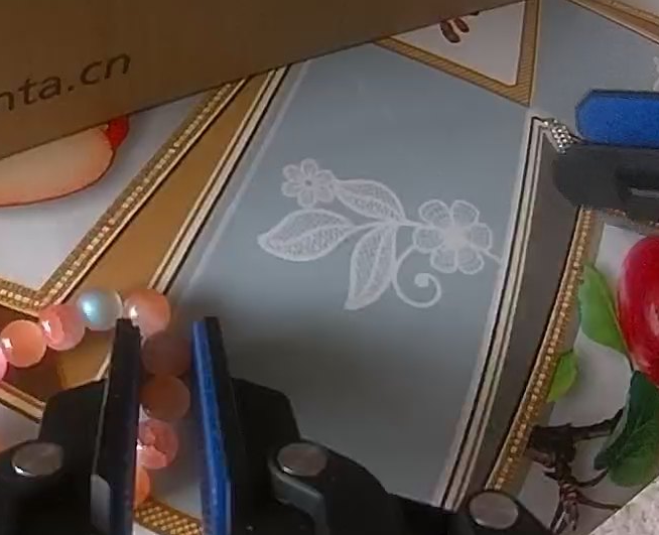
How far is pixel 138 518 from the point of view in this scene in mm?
115

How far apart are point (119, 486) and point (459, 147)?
13.4 centimetres

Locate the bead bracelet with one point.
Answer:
(55, 371)

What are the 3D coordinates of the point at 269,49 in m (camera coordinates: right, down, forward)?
(-0.015, -0.059, 0.162)

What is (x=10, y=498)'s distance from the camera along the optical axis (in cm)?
6.5

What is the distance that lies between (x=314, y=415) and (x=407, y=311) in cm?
3.4

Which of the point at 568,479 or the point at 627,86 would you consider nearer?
the point at 568,479

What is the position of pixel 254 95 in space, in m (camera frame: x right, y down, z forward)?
(-0.020, -0.048, 0.168)

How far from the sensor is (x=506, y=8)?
21.3 cm

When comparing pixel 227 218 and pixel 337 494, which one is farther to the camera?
pixel 227 218

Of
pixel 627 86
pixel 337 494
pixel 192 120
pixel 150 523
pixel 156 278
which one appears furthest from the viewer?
pixel 627 86

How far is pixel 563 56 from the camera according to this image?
20.7cm

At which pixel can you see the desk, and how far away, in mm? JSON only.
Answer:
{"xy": [358, 139], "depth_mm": 169}

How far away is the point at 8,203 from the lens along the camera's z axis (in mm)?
137

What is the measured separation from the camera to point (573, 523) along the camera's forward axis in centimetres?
13.6

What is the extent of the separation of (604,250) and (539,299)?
0.031m

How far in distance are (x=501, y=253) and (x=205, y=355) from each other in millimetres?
90

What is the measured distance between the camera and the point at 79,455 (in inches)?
3.11

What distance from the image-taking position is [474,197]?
169 millimetres
